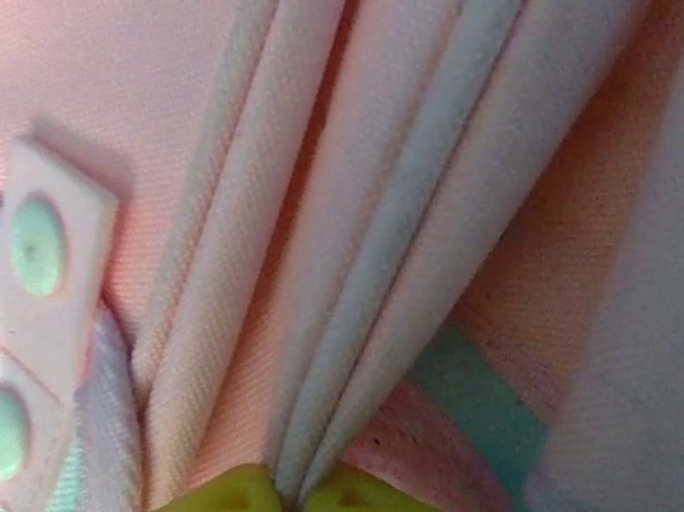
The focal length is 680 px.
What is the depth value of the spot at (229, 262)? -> approximately 8.4 cm
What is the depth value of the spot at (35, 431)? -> approximately 10.7 cm
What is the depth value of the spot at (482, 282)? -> approximately 8.7 cm
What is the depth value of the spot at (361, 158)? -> approximately 7.5 cm
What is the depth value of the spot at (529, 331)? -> approximately 8.6 cm
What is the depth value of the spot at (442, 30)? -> approximately 7.0 cm
